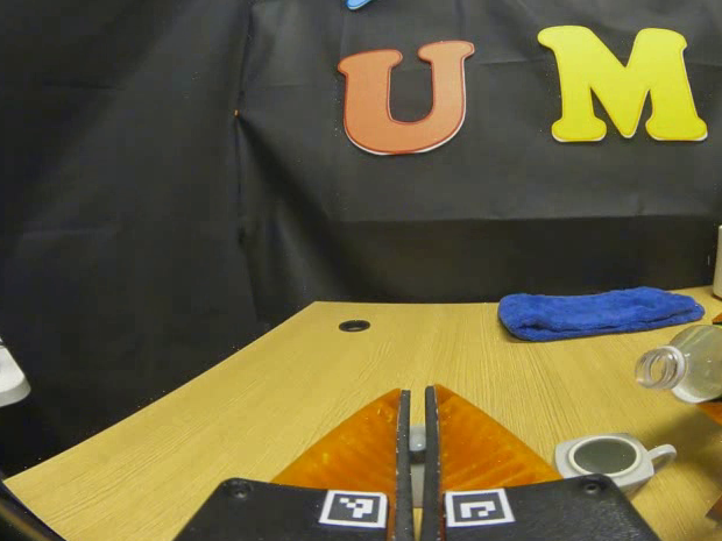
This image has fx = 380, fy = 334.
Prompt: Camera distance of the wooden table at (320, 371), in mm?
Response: Around 473 mm

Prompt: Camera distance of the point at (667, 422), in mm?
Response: Around 229 mm

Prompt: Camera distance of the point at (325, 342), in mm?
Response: Around 583 mm

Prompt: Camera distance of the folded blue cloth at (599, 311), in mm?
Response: Around 511 mm

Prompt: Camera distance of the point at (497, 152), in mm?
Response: Around 674 mm

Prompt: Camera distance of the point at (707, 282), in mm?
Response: Around 536 mm

